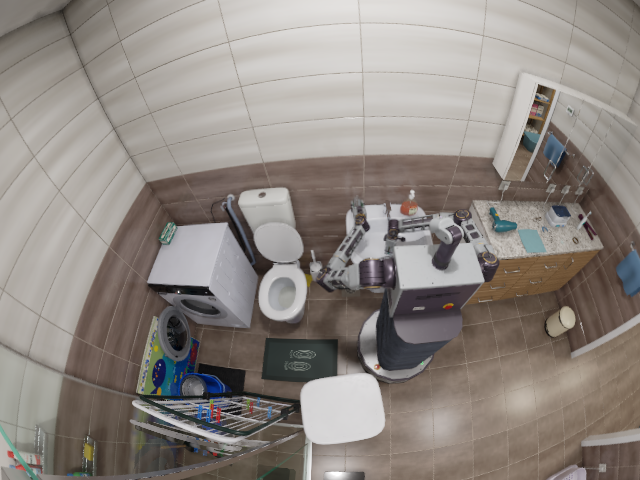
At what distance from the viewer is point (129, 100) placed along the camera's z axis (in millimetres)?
1062

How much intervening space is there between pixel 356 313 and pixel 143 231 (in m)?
1.837

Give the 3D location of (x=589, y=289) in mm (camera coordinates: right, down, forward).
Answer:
(2430, 446, 1360)

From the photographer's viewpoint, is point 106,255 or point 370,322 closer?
point 106,255

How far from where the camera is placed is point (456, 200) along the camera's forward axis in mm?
1655

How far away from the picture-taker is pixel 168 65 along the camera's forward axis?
37.14 inches

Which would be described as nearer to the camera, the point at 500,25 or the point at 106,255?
the point at 500,25

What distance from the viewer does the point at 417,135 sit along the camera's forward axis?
50.53 inches

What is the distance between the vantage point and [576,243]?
1.265 metres

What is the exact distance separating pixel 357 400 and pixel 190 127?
1.833 meters

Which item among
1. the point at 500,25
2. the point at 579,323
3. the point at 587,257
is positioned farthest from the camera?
the point at 579,323

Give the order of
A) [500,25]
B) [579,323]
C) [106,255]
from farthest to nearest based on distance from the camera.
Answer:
[579,323] → [106,255] → [500,25]

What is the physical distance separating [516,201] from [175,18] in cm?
248.7

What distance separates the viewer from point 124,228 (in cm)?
137.6

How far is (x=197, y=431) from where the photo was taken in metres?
0.615

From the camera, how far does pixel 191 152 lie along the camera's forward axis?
55.42 inches

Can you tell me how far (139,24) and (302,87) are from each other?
955 millimetres

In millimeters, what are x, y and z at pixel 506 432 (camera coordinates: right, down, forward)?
(1510, 1559, 1262)

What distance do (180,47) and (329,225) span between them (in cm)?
154.8

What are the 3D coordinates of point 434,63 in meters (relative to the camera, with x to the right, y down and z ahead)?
(0.548, -0.844, 0.939)

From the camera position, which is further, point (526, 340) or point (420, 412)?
point (526, 340)

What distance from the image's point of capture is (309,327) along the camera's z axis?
2101 millimetres

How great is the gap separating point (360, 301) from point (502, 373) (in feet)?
4.804
